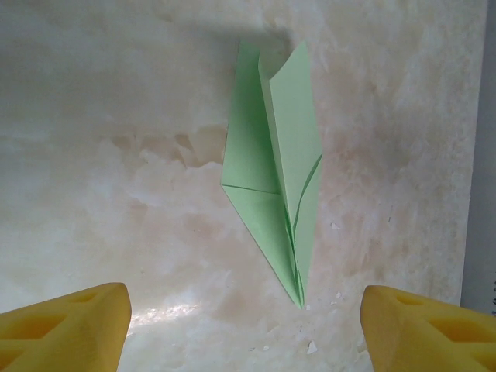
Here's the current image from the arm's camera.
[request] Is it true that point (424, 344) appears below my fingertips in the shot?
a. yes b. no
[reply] a
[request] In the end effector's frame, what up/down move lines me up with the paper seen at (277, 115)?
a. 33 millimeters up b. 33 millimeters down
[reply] a
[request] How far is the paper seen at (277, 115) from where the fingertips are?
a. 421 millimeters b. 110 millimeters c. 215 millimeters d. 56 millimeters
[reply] b
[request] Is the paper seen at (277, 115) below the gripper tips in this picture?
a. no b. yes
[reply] a
